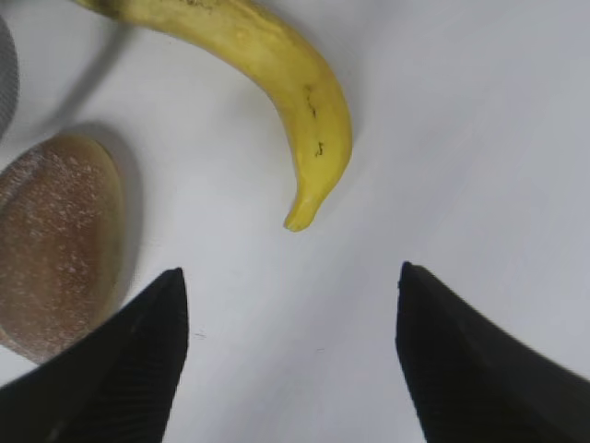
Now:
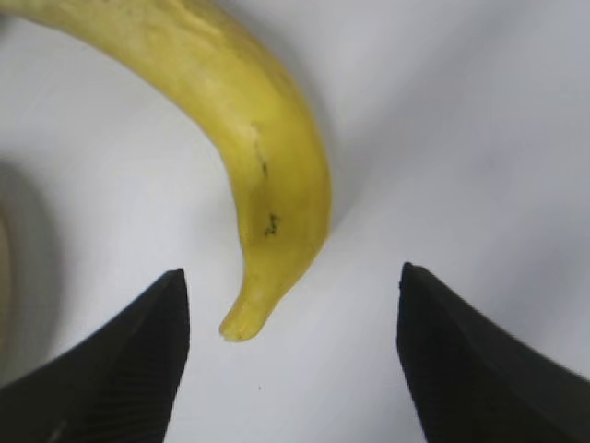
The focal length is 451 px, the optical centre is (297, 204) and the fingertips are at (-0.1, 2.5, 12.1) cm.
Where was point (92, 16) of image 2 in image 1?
[198, 24]
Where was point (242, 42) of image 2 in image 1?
[295, 36]
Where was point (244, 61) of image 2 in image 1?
[297, 47]
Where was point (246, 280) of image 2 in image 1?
[301, 188]
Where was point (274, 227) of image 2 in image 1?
[321, 150]
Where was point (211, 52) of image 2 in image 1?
[277, 42]
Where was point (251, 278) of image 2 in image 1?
[304, 185]
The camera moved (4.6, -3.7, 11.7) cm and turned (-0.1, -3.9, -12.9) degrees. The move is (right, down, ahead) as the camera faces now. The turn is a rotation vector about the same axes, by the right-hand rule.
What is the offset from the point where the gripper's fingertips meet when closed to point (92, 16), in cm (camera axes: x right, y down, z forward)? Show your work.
Same point in image 1: (198, 24)
Lens distortion: small
Corrected for the turn = (198, 24) rotated by (0.1, 3.9, 12.9) degrees = (272, 11)
Disparity in x = 272 - 92 = 180 px
Pixels from centre = 272 - 297 = -25 px
Depth = (focal length · move right - pixels from centre · move ahead) / disparity = (451 · 4.6 - (-25) · 11.7) / 180 = (2074.6 - (-292.5)) / 180 = 2367.1 / 180 = 13.2 cm
Right of the camera = (x - centre x) · depth / focal length = (92 - 297) · 13.2 / 451 = -6.0 cm
Down from the camera = (y - centre y) · depth / focal length = (16 - 204) · 13.2 / 451 = -5.5 cm
Offset = (right, down, depth) - fingertips = (-6.0, -5.5, 13.2) - (-0.1, 2.5, 12.1) = (-5.9, -8.0, 1.1) cm
Would the fingertips close on that exact spot? no
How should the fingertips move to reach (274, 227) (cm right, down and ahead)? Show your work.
Same point in image 1: (321, 150)
Lens distortion: small
Corrected for the turn = (321, 150) rotated by (0.1, 3.9, 12.9) degrees = (363, 159)
Disparity in x = 363 - 274 = 89 px
Pixels from centre = 363 - 297 = 66 px
Depth = (focal length · move right - pixels from centre · move ahead) / disparity = (451 · 4.6 - 66 · 11.7) / 89 = (2074.6 - 772.2) / 89 = 1302.4 / 89 = 14.6 cm
Right of the camera = (x - centre x) · depth / focal length = (274 - 297) · 14.6 / 451 = -0.7 cm
Down from the camera = (y - centre y) · depth / focal length = (227 - 204) · 14.6 / 451 = 0.7 cm
Offset = (right, down, depth) - fingertips = (-0.7, 0.7, 14.6) - (-0.1, 2.5, 12.1) = (-0.6, -1.8, 2.5) cm
Would the fingertips close on that exact spot? no
